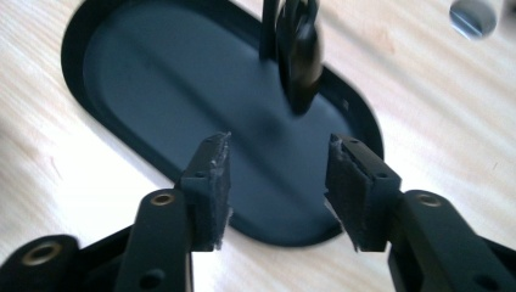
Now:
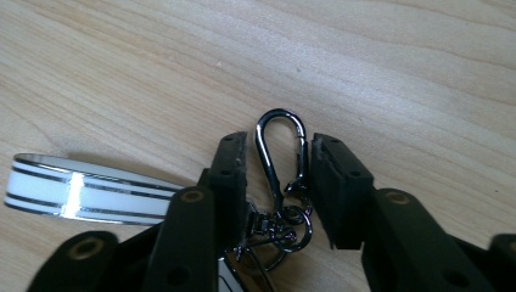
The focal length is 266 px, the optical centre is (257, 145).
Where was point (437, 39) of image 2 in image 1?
out of view
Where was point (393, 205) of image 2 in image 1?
on the gripper
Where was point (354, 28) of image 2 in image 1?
out of view
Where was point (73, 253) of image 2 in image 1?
on the gripper
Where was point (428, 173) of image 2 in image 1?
out of view
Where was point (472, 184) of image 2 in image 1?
out of view
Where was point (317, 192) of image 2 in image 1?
on the gripper
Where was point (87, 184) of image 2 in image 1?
out of view
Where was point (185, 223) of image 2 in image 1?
on the gripper
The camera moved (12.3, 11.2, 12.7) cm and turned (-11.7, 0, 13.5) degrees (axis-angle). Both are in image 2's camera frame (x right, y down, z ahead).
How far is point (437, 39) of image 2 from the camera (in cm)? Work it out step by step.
Same point in image 1: out of view, so can't triangulate
Depth ≈ 11.1 cm
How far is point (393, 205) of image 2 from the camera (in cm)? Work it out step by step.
Same point in image 1: it moves with the camera, so can't triangulate
Depth ≈ 6.5 cm
